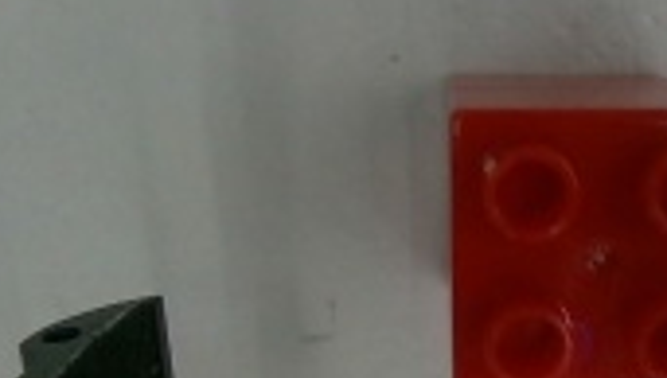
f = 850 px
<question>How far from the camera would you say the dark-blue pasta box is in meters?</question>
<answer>There isn't a dark-blue pasta box in this view.</answer>
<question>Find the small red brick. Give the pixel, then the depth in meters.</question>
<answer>(602, 239), 0.086 m</answer>
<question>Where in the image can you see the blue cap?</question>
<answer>I don't see the blue cap anywhere in the frame.</answer>
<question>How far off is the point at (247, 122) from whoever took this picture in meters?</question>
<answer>0.130 m.</answer>
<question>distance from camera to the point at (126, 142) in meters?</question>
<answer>0.133 m.</answer>
